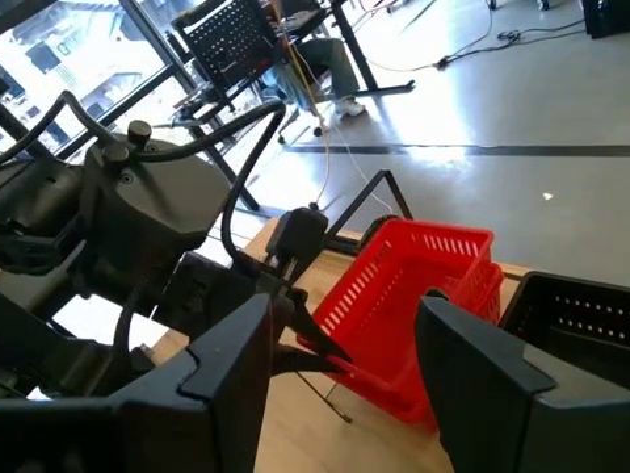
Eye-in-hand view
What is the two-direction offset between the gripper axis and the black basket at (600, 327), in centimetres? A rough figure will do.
right 21 centimetres, down 12 centimetres
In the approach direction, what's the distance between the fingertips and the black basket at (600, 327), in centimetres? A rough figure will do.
about 18 centimetres
